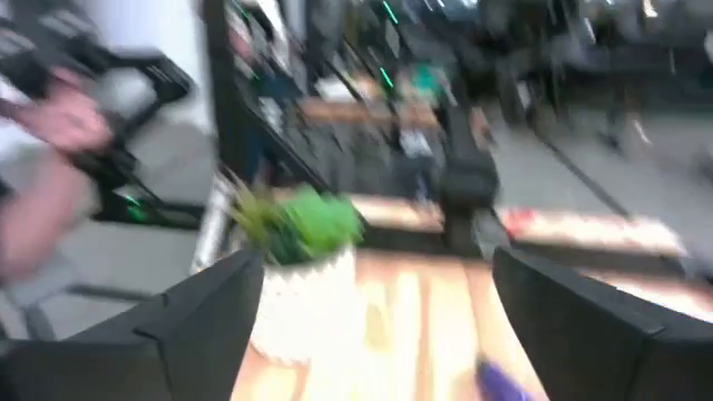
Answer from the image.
* **measured depth of the point at 511,357:** 0.41 m.
* **closer: the point at 377,107 or the point at 696,106:** The point at 377,107.
* **measured depth of the point at 628,149:** 4.01 m.
